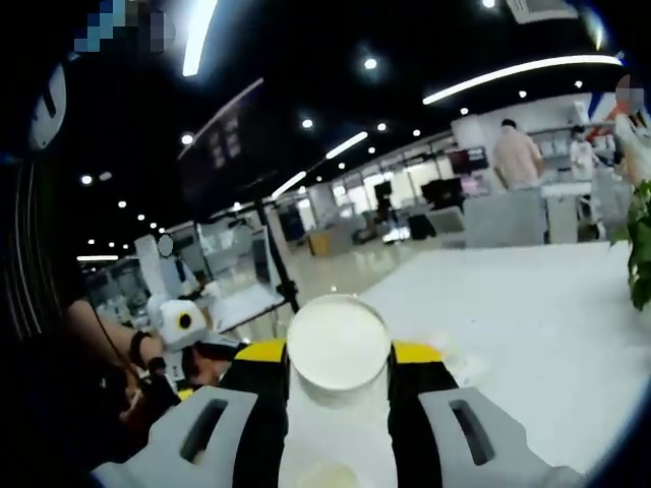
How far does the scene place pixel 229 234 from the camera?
17.798ft

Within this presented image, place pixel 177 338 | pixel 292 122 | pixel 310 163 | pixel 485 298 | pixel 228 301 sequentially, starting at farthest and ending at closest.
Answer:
pixel 310 163, pixel 292 122, pixel 228 301, pixel 485 298, pixel 177 338

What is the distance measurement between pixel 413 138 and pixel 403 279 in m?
5.17

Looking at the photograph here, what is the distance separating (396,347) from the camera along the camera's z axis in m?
0.10

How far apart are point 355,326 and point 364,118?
452.4cm

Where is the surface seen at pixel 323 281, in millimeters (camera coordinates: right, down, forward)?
(-233, 622, 3990)

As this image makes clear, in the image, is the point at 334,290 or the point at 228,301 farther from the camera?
the point at 334,290

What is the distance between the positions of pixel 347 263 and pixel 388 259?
0.93 meters

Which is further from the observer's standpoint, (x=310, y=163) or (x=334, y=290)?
(x=310, y=163)

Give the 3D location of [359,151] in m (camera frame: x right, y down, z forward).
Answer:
(0.596, -2.481, 5.197)

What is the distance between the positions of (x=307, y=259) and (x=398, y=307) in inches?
202.93

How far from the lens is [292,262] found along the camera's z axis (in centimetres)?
581.1

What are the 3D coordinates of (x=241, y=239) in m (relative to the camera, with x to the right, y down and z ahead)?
(-2.605, -0.228, 5.538)

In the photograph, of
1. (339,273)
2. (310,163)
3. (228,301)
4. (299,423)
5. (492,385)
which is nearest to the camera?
(492,385)

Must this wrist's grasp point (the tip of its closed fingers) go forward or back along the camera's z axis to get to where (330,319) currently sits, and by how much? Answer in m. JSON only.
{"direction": "back", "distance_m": 0.022}

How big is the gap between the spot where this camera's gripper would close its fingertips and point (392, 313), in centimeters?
60.5

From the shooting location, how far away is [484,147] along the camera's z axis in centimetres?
224.1

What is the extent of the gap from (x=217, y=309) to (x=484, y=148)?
336.1 centimetres

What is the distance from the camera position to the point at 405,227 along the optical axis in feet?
16.03

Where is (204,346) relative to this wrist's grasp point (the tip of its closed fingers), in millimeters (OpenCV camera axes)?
(-209, 93, 129)

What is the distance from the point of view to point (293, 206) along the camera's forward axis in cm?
546.6

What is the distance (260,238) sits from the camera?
735mm

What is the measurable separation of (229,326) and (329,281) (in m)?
3.36

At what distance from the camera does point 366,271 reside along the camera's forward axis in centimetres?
384.2

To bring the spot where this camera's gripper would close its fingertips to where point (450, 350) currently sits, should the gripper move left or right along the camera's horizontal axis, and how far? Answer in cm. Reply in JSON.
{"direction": "right", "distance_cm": 20.4}

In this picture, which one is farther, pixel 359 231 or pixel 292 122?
pixel 359 231

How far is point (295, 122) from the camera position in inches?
133.30
